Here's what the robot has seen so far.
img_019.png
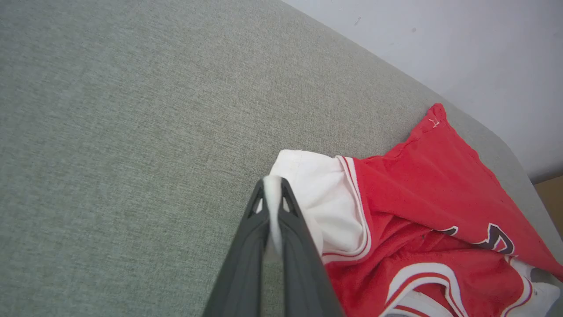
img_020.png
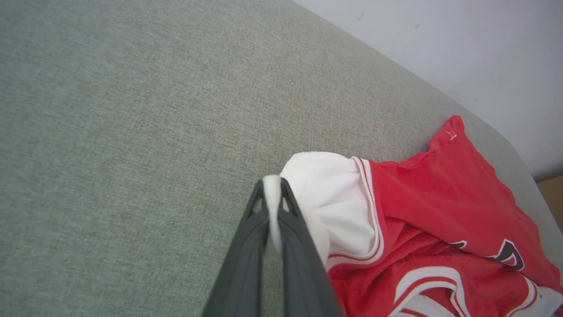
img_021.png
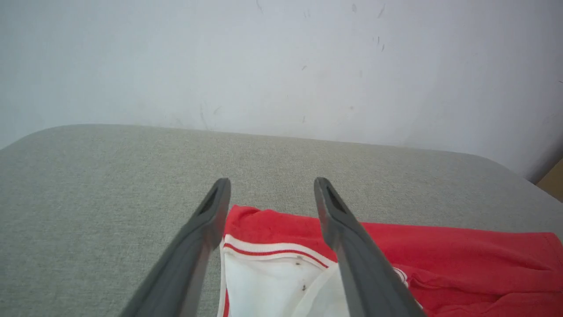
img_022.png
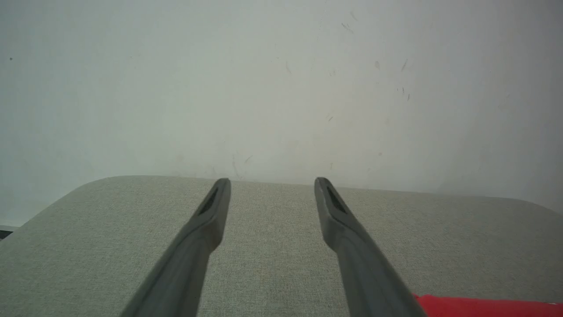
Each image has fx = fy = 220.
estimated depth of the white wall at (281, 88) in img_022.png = 0.506 metres
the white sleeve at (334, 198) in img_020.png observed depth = 0.146 metres
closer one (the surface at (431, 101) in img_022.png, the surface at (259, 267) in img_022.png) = the surface at (259, 267) in img_022.png
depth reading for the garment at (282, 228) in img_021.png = 0.216 metres
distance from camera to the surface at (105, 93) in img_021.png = 0.501 metres
